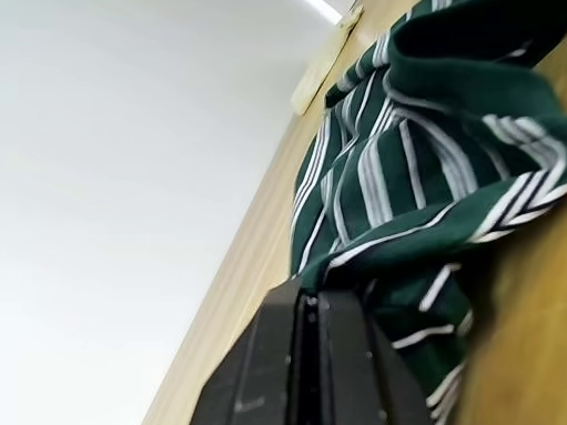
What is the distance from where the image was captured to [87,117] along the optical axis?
672 mm

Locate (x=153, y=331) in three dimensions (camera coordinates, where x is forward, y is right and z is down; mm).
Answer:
(651, -251, 231)

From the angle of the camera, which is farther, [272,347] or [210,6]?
[210,6]

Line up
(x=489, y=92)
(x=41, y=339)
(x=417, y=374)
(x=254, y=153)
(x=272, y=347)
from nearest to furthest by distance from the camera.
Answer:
(x=272, y=347), (x=417, y=374), (x=489, y=92), (x=41, y=339), (x=254, y=153)

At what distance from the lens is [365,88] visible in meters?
0.241

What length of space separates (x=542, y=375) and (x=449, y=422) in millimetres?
29

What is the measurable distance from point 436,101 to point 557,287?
79 mm

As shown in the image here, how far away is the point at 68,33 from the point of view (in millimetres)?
687

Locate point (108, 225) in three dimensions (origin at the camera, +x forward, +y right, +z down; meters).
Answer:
(0.652, -0.324, 0.027)

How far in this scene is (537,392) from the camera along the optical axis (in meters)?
0.086

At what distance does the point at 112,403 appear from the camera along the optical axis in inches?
23.95

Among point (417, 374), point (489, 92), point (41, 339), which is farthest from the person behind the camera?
point (41, 339)

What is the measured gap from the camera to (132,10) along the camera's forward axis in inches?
29.13

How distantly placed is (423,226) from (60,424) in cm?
73.7

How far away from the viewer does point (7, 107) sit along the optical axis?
0.626 m

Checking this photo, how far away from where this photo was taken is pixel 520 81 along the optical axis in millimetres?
115

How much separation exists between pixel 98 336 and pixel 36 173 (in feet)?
1.001

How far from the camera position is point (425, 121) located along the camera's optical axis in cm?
14.3

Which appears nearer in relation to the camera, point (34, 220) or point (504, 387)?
point (504, 387)

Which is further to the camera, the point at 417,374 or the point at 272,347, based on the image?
the point at 417,374

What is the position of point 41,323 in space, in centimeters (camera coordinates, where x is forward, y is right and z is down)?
(58.9, -41.1, 19.1)

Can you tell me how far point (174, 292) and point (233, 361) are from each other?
66.2 centimetres
